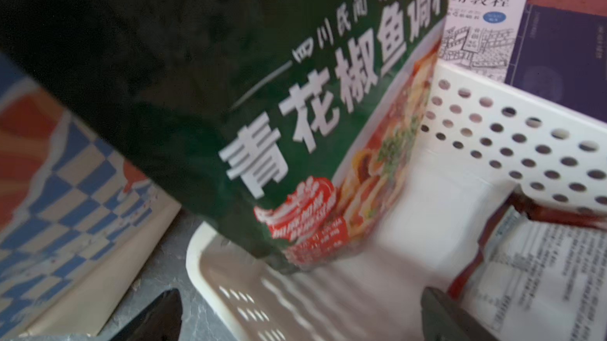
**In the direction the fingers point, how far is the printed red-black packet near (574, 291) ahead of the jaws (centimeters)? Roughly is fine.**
4 centimeters

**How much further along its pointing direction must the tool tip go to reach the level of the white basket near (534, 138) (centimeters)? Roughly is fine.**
11 centimeters

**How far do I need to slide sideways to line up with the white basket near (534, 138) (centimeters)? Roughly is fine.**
17 centimeters to the right

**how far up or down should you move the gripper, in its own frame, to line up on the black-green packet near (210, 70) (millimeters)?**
77 millimeters up

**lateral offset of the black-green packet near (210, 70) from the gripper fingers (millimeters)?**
22 millimeters to the left

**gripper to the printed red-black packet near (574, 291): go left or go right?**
right

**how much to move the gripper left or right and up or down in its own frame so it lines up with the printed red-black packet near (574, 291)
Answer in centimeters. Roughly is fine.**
15 centimeters to the right; 4 centimeters down

